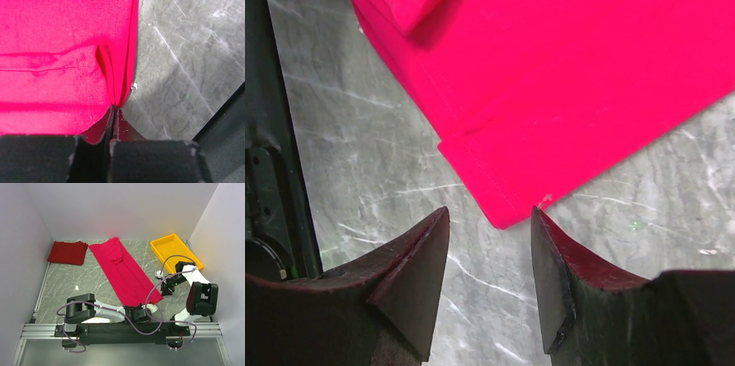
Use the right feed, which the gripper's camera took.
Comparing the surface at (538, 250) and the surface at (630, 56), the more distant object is the surface at (630, 56).
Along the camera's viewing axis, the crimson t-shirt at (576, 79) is eighteen centimetres out.
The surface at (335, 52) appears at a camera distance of twenty-three centimetres.
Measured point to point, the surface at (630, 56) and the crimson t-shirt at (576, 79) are three centimetres apart.
